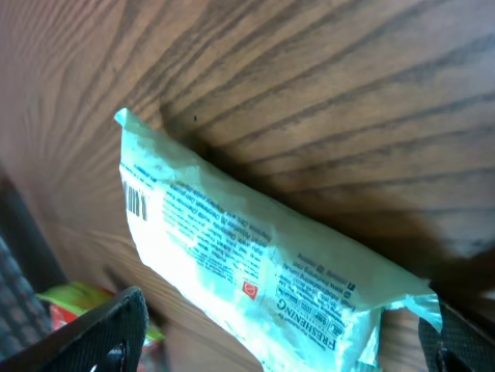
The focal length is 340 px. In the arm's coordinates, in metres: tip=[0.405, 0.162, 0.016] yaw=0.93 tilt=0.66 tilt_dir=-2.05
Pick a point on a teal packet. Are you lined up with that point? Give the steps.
Teal packet: at (293, 287)
Going straight down, the gripper lands at: (284, 304)
Offset right in the picture: about 0.001 m
Offset up in the picture: about 0.006 m
Picture right, in the arm's axes = (cos(yaw), sin(yaw)) = (cos(0.93), sin(0.93)) = (0.598, 0.802)
Picture up, in the arm's axes = (-sin(yaw), cos(yaw)) = (-0.802, 0.598)
Move = offset right * picture right + offset up * picture up = 0.001 * (0.598, 0.802) + 0.006 * (-0.802, 0.598) = (-0.004, 0.004) m
Goal = tip + move = (0.405, 0.162) + (-0.004, 0.004) = (0.401, 0.166) m
Distance to move = sqrt((-0.004)^2 + 0.004^2) = 0.006 m
Lined up (within 0.02 m)? 0.006 < 0.02, so yes
